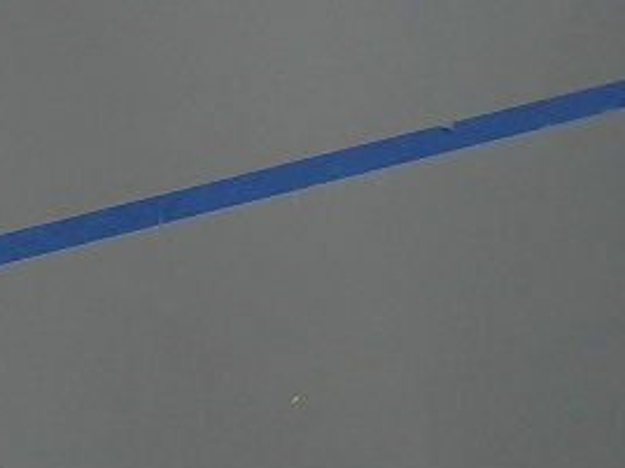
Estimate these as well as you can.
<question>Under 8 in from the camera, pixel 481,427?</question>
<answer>No.</answer>
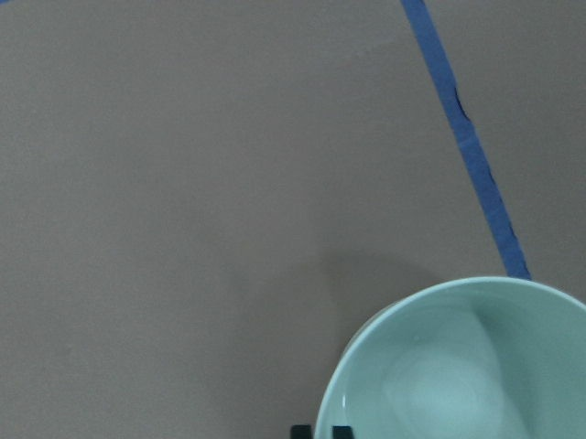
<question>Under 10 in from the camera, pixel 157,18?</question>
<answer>Yes.</answer>
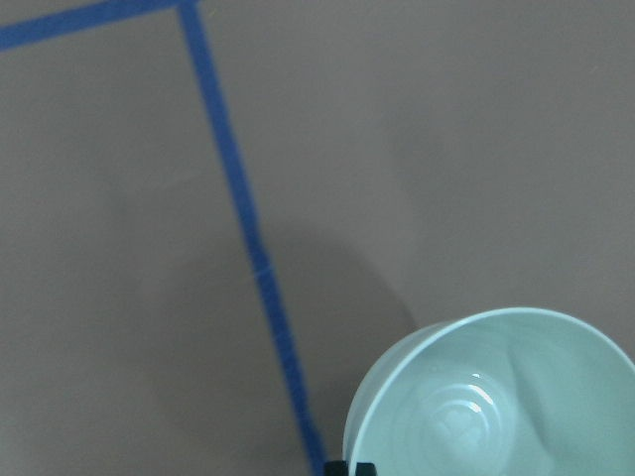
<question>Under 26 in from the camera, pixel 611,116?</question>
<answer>Yes.</answer>
